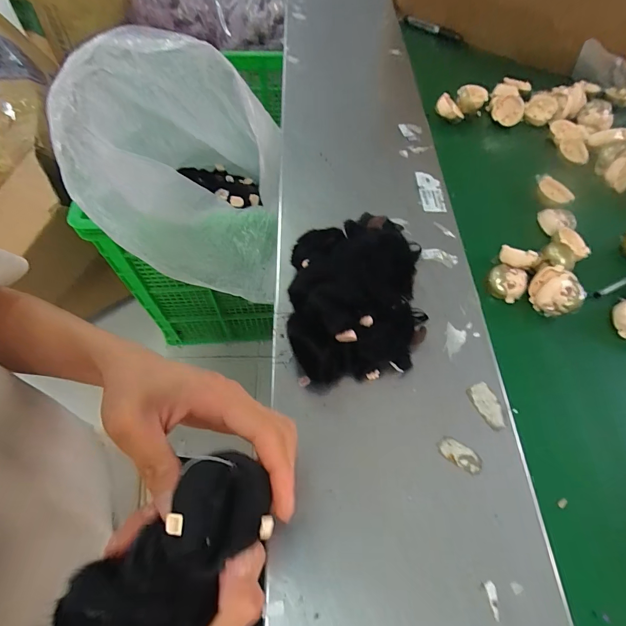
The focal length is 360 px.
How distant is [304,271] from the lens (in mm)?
366

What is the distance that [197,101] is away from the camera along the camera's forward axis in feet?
1.794

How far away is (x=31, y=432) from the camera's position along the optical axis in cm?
31.8

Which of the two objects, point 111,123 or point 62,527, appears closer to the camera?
point 62,527

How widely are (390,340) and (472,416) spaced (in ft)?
0.365

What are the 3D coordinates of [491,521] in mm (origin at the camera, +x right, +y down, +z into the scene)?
(155, 182, 297)

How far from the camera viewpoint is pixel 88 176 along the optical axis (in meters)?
0.481

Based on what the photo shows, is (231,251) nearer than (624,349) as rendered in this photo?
No

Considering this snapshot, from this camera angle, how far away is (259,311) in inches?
39.55

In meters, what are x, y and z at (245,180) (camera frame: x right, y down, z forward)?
(-0.165, -0.322, 0.901)

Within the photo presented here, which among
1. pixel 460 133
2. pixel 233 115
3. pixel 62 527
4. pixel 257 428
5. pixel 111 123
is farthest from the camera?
pixel 460 133

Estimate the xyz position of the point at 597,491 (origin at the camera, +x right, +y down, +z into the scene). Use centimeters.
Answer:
(31.0, 19.5, 37.1)

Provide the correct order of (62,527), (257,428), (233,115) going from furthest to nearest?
(233,115) > (62,527) > (257,428)

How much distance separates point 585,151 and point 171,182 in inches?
26.77

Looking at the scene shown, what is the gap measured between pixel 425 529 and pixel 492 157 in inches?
24.68

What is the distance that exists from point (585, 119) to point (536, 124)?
0.076m

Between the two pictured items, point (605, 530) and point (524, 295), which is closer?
point (605, 530)

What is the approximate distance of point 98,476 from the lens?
1.200 feet

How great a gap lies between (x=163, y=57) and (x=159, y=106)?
0.063 meters

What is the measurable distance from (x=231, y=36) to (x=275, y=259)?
3.469 ft

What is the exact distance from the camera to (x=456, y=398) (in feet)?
1.168

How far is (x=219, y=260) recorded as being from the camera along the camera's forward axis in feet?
2.196

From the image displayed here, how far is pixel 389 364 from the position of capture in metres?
0.360
